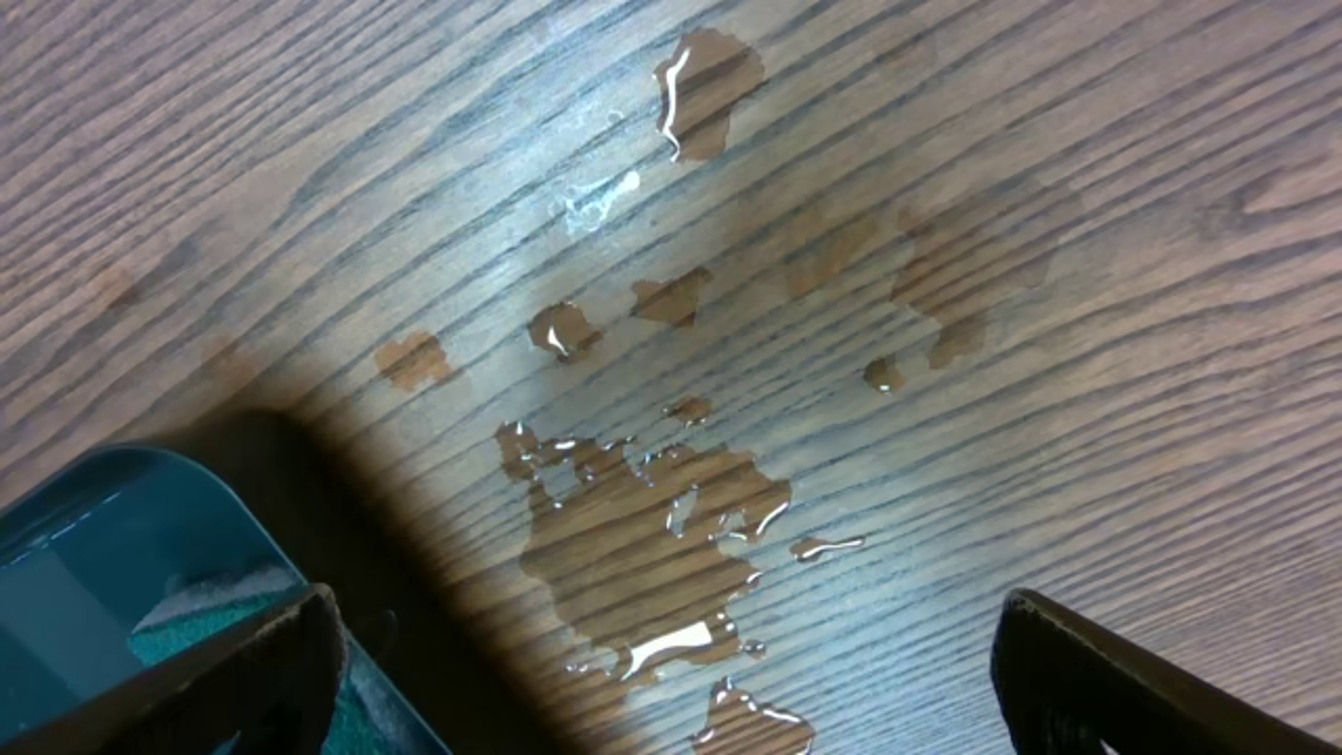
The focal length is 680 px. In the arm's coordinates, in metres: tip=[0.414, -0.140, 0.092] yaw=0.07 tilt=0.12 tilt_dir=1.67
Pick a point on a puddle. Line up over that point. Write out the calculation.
Puddle: pixel (653, 527)
Spot straight below the gripper: (668, 393)
Error right in the picture ≈ -0.004 m
Error up in the picture ≈ -0.042 m
Picture right, in the arm's axes = (cos(yaw), sin(yaw)) = (cos(0.07), sin(0.07)) = (0.998, 0.070)
Picture up, in the arm's axes = (-sin(yaw), cos(yaw)) = (-0.070, 0.998)
Move = error right × picture right + error up × picture up = -0.004 × (0.998, 0.070) + (-0.042) × (-0.070, 0.998) = (-0.001, -0.042) m
Target = tip + move = (0.414, -0.140) + (-0.001, -0.042) = (0.413, -0.182) m
Length of the move = √((-0.001)² + (-0.042)²) = 0.042 m
Lined up before moving (within 0.02 m)? 0.042 ≥ 0.02, so no
